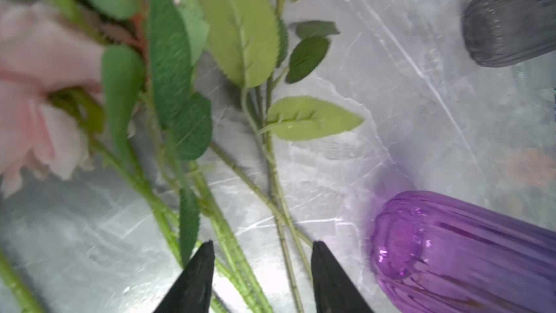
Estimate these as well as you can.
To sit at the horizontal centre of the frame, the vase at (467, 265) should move left.
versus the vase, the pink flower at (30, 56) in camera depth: closer
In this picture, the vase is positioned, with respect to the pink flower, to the right.
